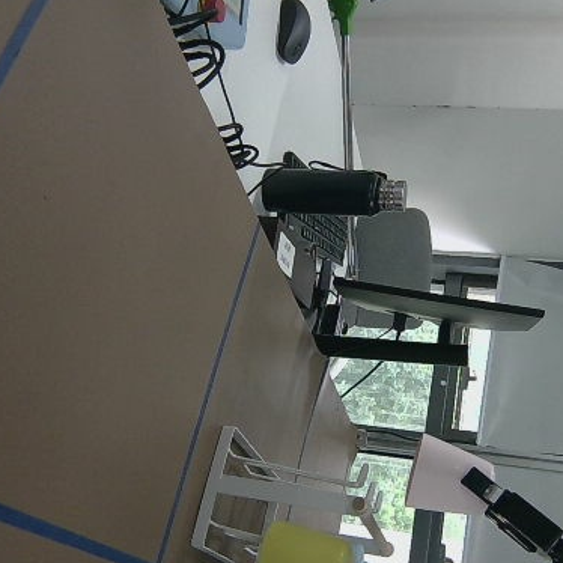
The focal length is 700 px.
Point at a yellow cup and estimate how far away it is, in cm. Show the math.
Location: (304, 562)
Opposite edges: (258, 557), (352, 562)
Size in the image = √((352 - 258)² + (562 - 557)²) = 94 px
Physical size ≈ 9.5 cm
Depth = focal length · physical size / size in the image = 700 · 9.5 / 94 = 70.7 cm
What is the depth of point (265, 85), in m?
1.09
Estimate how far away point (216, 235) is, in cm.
71.3
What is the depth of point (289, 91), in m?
1.21
